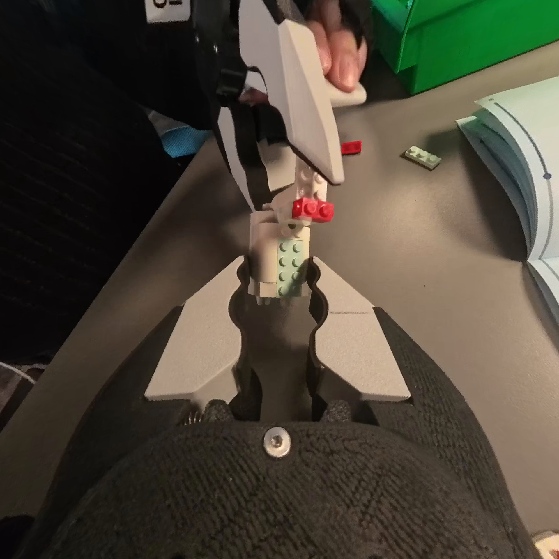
The distance between the lens and point (248, 85) is 0.153 m.
A straight line from point (352, 431) to the green bin at pixel (453, 45) would be 0.261 m long.
The distance from the camera to the white-and-mint lego build at pixel (281, 257) is 0.127 m.
Taking depth into account, the white-and-mint lego build at pixel (281, 257) and point (248, 85) are 0.119 m apart.
The distance between the camera and point (152, 472) comes out to 0.046 m.
Taking depth into account, point (346, 217) and point (107, 60) are 0.313 m apart.
The distance of point (152, 472) from point (303, 300) is about 0.122 m.
